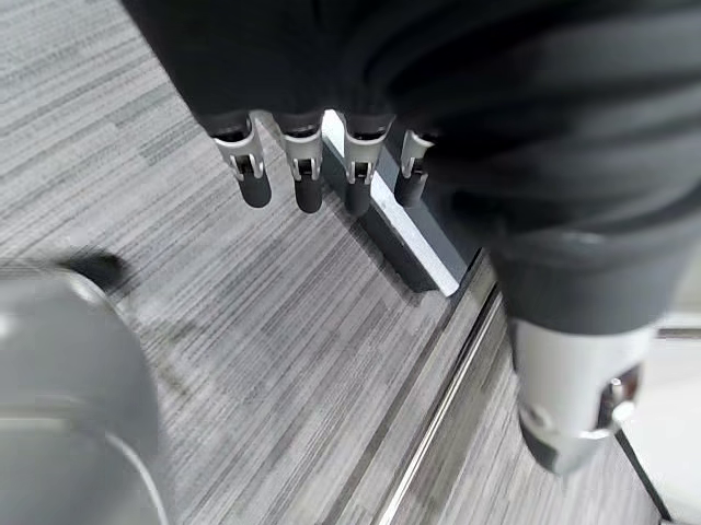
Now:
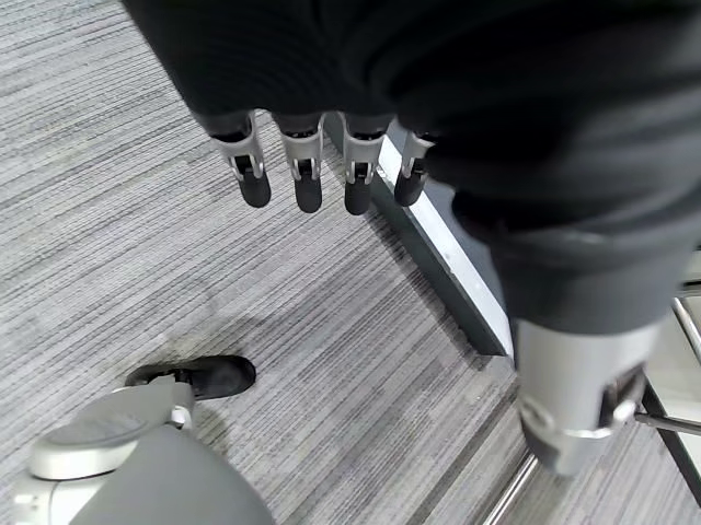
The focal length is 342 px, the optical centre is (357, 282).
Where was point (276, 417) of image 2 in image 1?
[247, 368]
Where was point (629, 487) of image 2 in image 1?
hidden
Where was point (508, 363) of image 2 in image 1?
[439, 296]
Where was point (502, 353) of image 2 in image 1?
[434, 289]
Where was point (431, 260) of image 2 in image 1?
[370, 212]
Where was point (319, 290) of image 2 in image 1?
[270, 248]
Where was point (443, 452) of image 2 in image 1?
[393, 377]
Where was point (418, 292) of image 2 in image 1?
[360, 243]
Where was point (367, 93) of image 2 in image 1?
on the gripper
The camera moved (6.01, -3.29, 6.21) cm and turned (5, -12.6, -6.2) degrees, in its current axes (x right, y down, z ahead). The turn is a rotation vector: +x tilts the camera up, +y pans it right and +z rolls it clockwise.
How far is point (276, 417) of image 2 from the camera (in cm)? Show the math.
Same point in image 1: (247, 368)
Lens distortion: small
Without the rotation = (247, 368) rotated by (-5, 12.6, 6.2) degrees = (314, 387)
Parallax in x = 314 - 276 = 38 px
Pixels from centre = 314 - 357 = -43 px
Depth = (focal length * move right - pixels from centre * move ahead) / parallax = (342 * 6.01 - (-43) * 6.21) / 38 = (2055.42 - (-267.03)) / 38 = 2322.45 / 38 = 61.1 cm
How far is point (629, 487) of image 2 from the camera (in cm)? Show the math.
Same point in image 1: hidden, so can't triangulate
Depth by eye ~ 95.2 cm
